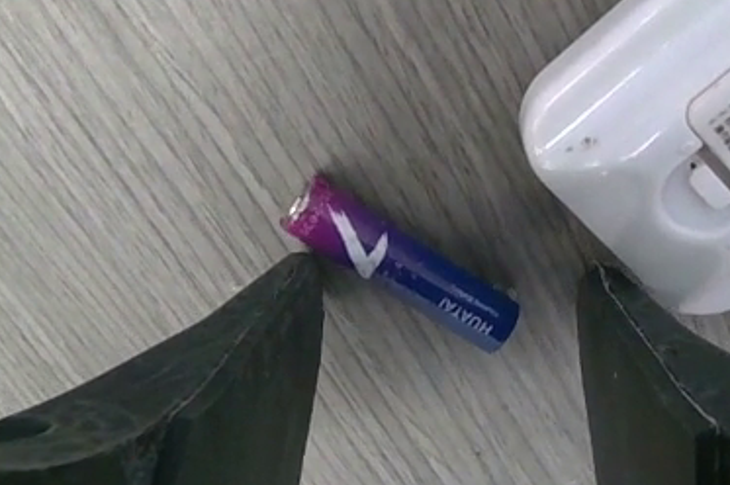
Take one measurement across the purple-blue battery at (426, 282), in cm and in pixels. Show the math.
Physical span ~ 4.3 cm
Opposite edges: (297, 200), (510, 335)
Span in the image = sqrt((510 - 297)**2 + (335 - 200)**2) = 252 px
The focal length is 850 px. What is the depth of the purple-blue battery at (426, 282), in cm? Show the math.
Distance = focal length * physical span / span in the image = 850 * 4.3 / 252 = 14.5 cm
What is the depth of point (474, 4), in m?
0.132
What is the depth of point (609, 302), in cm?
11.7
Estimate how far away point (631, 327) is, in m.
0.106
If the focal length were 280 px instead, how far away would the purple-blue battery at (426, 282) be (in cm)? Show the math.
Distance = focal length * physical span / span in the image = 280 * 4.3 / 252 = 4.8 cm
